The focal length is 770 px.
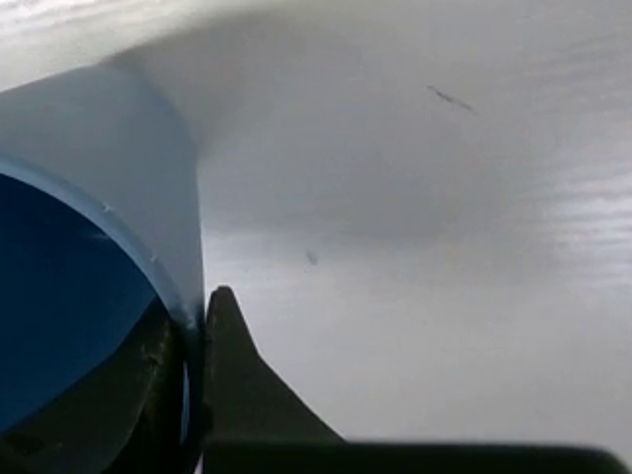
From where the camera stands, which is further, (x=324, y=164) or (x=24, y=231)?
(x=324, y=164)

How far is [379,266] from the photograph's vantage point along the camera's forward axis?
27.8 centimetres

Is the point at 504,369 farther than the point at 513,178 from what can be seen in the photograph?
Yes

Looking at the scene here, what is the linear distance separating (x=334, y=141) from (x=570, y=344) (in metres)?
0.113

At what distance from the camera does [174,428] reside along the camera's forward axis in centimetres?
8.2

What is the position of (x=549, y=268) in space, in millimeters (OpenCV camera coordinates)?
(80, 11, 276)

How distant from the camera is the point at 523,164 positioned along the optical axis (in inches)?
10.32

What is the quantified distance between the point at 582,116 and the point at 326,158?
8.3 centimetres

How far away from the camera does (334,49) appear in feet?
0.818

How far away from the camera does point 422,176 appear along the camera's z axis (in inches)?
10.44

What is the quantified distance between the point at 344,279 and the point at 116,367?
18.6cm

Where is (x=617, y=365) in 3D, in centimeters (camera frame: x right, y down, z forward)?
(10.7, 4.6, 29.0)

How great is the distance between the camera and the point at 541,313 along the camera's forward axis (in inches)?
11.14

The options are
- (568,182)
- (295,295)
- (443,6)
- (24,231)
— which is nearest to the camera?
(24,231)

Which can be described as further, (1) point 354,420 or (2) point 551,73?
(1) point 354,420

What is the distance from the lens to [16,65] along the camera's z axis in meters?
0.253

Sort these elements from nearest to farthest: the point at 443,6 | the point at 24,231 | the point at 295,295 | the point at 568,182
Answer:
the point at 24,231, the point at 443,6, the point at 568,182, the point at 295,295

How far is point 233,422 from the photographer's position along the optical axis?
83mm

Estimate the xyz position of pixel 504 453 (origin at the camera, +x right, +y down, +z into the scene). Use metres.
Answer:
(0.008, 0.010, 0.035)

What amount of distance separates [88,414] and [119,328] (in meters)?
0.123

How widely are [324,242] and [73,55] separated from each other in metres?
0.109

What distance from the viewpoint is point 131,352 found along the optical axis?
10.5cm
